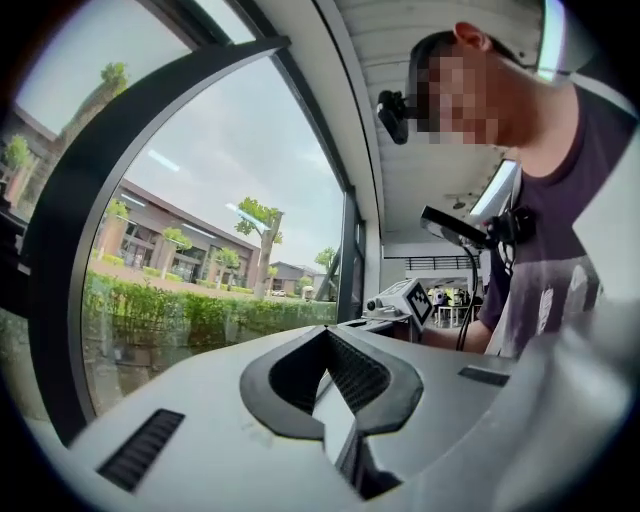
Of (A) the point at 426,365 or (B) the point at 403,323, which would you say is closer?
(A) the point at 426,365

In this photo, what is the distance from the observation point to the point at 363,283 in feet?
7.042

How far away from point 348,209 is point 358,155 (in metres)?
0.568

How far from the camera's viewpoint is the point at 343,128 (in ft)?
3.370

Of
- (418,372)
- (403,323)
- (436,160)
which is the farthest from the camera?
(436,160)

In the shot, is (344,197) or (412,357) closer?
(412,357)

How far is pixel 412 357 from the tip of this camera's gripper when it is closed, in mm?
62

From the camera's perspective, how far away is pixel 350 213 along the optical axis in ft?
5.272

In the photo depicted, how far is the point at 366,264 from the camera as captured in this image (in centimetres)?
222.7

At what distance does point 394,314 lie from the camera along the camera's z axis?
205 millimetres

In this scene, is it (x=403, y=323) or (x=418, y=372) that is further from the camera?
(x=403, y=323)

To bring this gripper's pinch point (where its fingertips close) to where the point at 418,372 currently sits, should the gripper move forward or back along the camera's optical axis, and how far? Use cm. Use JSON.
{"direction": "back", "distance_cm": 6.1}

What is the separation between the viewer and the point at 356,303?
6.264ft

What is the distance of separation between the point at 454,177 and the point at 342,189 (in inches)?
61.99

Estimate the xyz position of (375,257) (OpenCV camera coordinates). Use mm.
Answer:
(799, 58, 2211)

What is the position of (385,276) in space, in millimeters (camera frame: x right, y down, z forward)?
(905, 330, 2070)

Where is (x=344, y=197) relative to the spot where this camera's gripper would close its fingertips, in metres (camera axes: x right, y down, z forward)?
(0.240, -0.692, 1.533)

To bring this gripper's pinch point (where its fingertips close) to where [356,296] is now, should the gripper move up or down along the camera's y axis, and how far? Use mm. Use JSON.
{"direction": "down", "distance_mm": 515}

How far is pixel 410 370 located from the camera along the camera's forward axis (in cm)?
5.2

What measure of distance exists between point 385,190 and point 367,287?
4.751 feet

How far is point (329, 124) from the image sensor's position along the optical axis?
100.5 cm

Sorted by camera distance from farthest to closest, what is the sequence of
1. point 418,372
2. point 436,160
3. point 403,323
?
point 436,160
point 403,323
point 418,372

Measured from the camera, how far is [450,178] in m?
1.544

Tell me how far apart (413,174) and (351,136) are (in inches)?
42.75

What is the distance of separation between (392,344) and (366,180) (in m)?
1.801

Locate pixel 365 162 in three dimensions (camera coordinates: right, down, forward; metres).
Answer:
(0.425, -0.907, 1.338)

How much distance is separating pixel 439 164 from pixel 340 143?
1.293 meters
